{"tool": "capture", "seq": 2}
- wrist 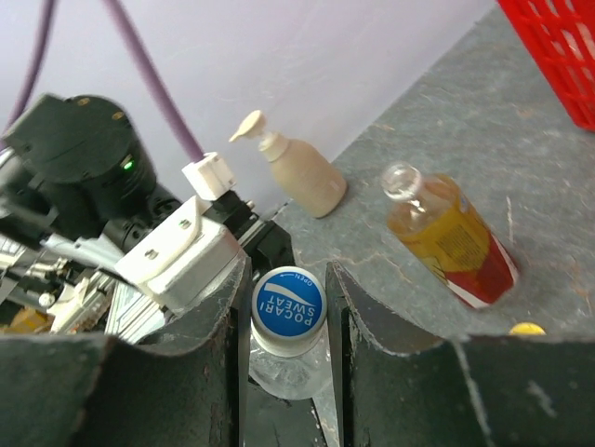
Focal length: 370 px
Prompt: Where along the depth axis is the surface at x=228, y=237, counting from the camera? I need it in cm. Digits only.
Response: 16

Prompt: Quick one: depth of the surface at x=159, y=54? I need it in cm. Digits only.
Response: 63

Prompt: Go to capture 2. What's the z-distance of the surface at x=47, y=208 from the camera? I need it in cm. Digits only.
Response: 25

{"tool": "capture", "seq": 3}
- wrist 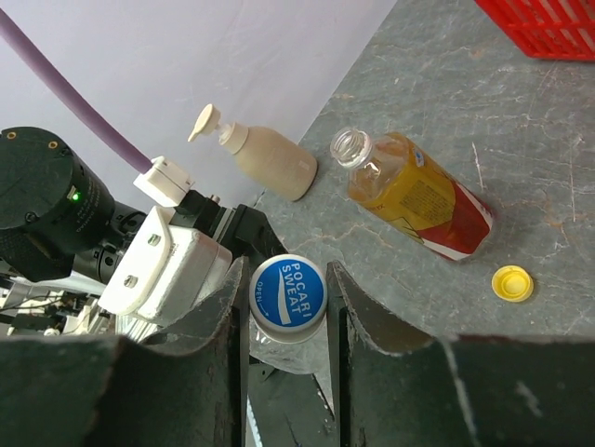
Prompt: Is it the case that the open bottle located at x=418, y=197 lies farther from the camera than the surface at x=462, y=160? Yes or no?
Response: No

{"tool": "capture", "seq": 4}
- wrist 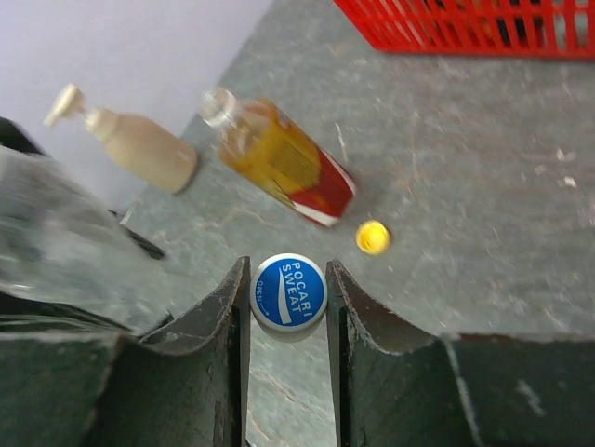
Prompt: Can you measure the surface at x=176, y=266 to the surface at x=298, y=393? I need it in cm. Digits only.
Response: 28

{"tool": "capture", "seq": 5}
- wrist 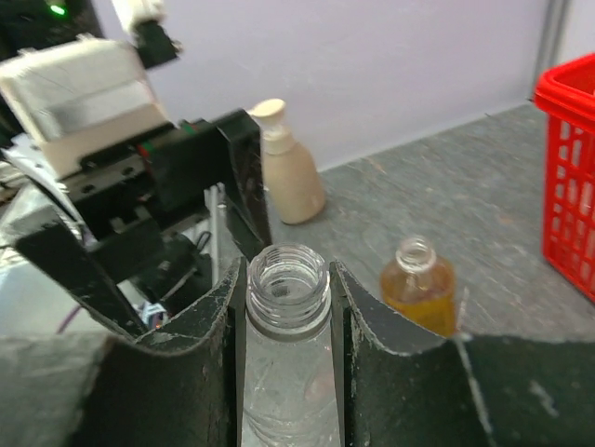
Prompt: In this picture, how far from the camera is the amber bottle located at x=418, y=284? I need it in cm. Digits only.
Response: 31

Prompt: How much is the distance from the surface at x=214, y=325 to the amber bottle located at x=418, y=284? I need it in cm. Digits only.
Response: 26

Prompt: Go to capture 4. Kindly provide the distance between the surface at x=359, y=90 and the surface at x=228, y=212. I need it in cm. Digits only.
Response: 24

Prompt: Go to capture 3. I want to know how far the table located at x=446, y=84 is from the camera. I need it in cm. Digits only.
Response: 48

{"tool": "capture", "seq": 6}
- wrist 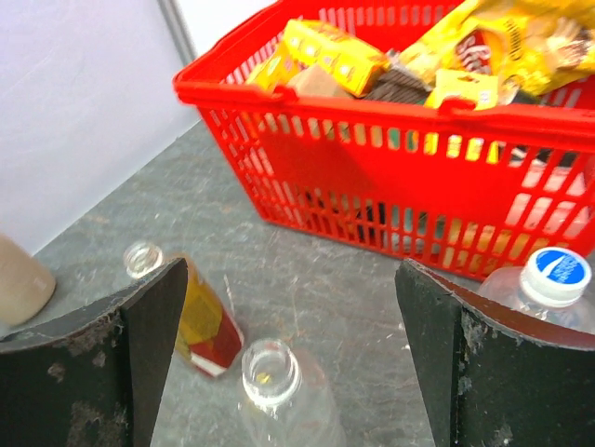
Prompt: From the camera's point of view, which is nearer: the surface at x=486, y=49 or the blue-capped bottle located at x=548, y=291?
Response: blue-capped bottle located at x=548, y=291

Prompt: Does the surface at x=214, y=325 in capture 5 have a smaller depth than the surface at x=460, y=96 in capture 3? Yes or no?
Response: Yes

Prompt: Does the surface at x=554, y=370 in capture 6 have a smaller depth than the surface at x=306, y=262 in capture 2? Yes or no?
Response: Yes

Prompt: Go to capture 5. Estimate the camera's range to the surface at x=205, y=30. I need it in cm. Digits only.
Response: 60

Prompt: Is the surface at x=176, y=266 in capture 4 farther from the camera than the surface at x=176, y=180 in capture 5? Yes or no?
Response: Yes

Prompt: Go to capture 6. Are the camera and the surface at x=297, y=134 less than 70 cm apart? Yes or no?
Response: Yes

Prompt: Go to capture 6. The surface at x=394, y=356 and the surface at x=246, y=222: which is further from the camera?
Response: surface at x=246, y=222

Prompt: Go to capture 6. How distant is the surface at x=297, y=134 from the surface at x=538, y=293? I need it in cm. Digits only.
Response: 25

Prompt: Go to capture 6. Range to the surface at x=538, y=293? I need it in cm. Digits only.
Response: 21

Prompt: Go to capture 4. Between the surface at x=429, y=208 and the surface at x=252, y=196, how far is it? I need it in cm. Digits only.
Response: 24

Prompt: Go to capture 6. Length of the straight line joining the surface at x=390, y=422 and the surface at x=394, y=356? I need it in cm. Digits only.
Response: 7

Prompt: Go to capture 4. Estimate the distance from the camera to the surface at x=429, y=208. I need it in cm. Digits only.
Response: 34

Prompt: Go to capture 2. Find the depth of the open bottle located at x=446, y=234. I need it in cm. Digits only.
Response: 30

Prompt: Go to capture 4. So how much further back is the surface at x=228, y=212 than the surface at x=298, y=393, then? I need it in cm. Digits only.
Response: 18

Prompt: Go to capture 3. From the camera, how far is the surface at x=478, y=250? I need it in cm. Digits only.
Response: 36

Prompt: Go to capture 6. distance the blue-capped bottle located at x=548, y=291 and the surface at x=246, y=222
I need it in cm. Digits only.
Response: 43

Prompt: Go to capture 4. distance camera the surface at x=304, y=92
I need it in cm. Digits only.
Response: 52

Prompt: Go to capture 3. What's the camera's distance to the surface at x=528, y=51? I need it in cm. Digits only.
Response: 37

